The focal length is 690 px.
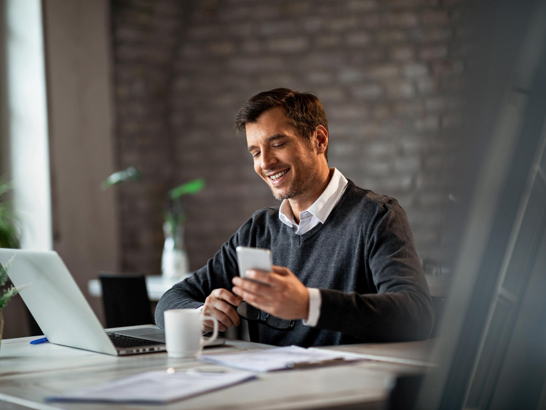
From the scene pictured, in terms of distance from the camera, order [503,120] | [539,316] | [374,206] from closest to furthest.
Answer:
[503,120] → [539,316] → [374,206]

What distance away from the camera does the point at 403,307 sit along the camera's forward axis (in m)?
1.54

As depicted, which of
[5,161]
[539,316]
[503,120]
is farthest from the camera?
[5,161]

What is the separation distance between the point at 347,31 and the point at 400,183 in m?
1.01

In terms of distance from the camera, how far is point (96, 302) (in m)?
4.19

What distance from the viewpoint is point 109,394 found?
1.11m

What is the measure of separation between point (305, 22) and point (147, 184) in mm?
1460

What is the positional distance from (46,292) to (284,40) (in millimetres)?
3206

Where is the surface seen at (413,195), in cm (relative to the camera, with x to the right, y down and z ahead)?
(84, -6, 416)

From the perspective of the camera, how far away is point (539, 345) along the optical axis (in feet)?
4.34

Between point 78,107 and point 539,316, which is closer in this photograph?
point 539,316

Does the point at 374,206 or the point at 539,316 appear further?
the point at 374,206

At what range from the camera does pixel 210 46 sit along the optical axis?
458 centimetres

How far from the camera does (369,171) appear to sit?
431 cm

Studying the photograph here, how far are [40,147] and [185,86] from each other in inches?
44.9

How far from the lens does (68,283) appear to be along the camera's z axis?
4.77ft

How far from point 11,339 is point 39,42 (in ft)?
8.20

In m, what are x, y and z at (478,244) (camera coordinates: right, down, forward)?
(0.29, 0.06, 0.99)

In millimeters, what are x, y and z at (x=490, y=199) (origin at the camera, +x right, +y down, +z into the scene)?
(305, -8, 975)

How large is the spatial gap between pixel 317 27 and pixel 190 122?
1.04 meters

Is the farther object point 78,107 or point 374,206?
point 78,107

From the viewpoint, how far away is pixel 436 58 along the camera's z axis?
4.13 metres

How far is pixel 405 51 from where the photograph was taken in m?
4.21
